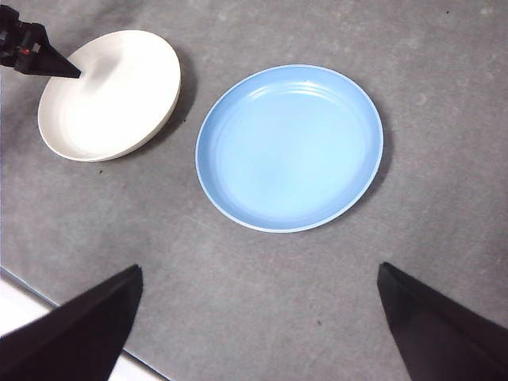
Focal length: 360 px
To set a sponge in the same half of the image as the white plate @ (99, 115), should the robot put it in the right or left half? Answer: left
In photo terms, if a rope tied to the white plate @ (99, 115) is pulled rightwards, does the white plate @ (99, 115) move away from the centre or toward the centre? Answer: toward the centre
